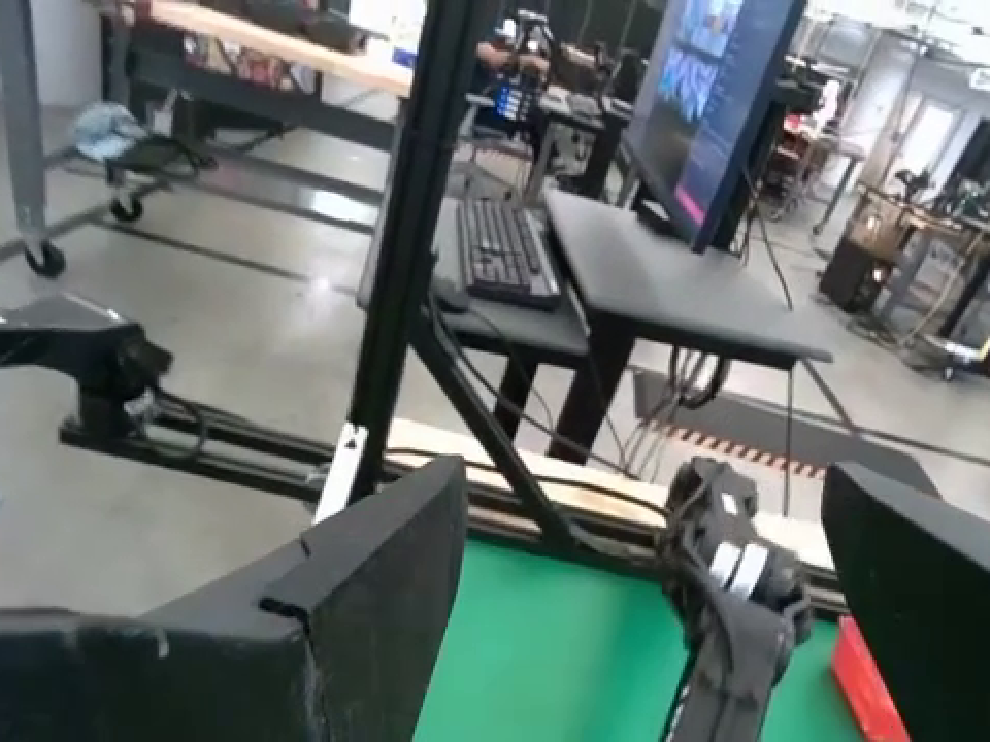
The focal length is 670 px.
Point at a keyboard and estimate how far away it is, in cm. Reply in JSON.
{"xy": [508, 266], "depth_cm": 116.3}
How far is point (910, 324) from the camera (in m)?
4.958
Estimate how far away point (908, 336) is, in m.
4.959
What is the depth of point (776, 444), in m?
3.049
